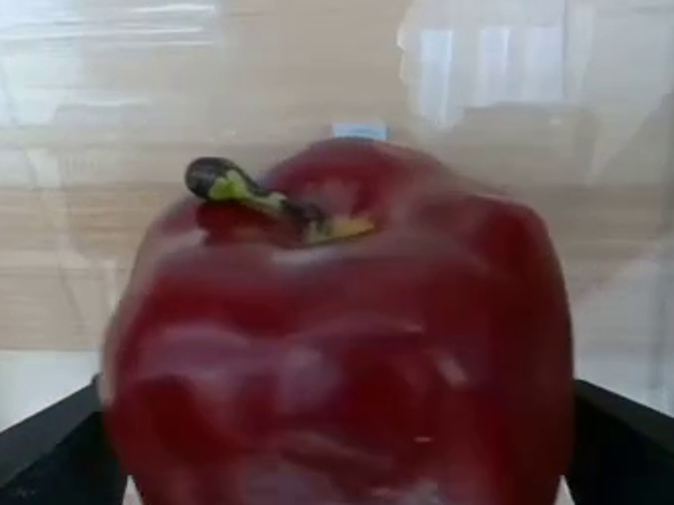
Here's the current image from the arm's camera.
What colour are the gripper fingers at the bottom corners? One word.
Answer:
Black
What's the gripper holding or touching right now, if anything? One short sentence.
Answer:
It appears to be holding a shiny fruit that looks like an apple.
What's the range from the camera to the dark red apple at pixel <338, 382>? Round it.
Answer:
3 inches, roughly.
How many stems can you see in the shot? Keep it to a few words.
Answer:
Just one stem.
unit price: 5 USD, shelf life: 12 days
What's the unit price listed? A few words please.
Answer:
5 USD
